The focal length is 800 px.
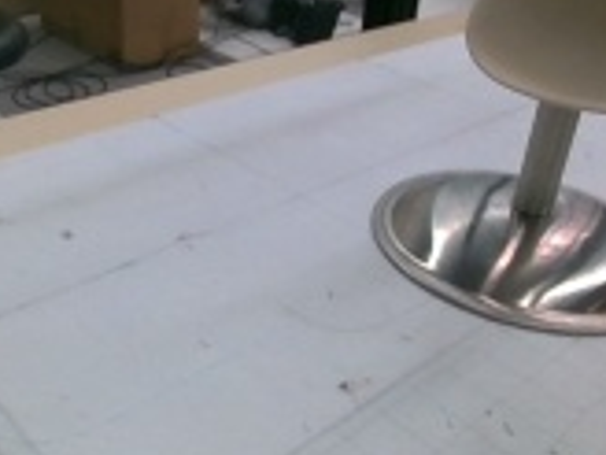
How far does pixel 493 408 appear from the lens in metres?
0.304

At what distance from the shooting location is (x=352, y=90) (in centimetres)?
57.7

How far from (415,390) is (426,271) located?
0.258 feet

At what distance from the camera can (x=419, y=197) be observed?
43.4 centimetres

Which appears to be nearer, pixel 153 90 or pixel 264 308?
pixel 264 308

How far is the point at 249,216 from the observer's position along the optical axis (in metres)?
0.407

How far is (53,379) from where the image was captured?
0.289 meters

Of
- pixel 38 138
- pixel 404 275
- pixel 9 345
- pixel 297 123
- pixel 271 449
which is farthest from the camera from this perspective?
pixel 297 123

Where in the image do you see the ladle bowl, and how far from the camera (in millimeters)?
(604, 31), 311 millimeters

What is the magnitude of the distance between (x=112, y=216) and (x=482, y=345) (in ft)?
0.606

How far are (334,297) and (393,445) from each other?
86 mm

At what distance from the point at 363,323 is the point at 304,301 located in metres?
0.027

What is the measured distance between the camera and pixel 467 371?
0.321m

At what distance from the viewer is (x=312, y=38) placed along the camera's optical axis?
8.552ft

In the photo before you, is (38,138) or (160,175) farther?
(38,138)

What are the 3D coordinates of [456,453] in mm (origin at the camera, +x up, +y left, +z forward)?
(-77, -51, 282)

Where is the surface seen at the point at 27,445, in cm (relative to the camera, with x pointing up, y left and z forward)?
(-7.2, 9.2, 26.2)

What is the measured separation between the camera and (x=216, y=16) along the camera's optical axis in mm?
2700
